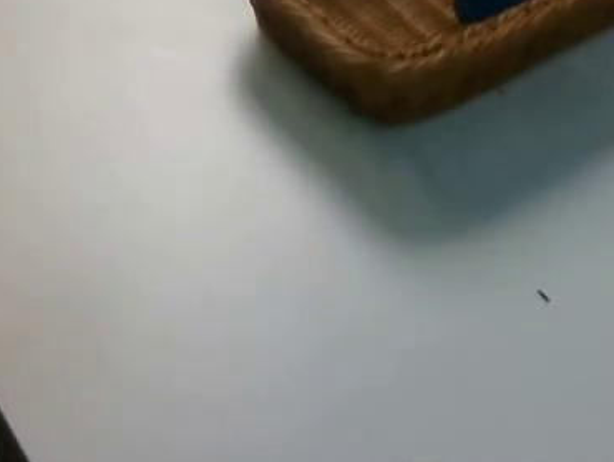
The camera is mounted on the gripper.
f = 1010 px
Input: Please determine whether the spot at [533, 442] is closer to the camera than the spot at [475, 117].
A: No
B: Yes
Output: B
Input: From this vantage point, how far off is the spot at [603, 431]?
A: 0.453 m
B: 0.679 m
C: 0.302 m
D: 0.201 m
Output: A
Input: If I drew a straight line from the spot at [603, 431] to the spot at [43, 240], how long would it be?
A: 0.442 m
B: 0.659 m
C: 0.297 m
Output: C
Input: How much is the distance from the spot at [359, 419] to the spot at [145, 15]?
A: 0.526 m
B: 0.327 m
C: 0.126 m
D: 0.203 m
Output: B
